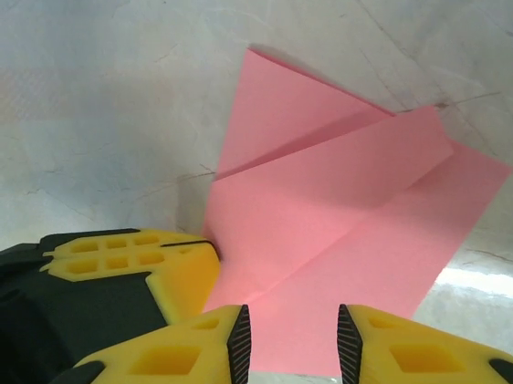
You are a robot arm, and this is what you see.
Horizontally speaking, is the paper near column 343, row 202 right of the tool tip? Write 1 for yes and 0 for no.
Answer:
1
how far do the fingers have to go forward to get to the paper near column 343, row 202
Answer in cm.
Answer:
4.4
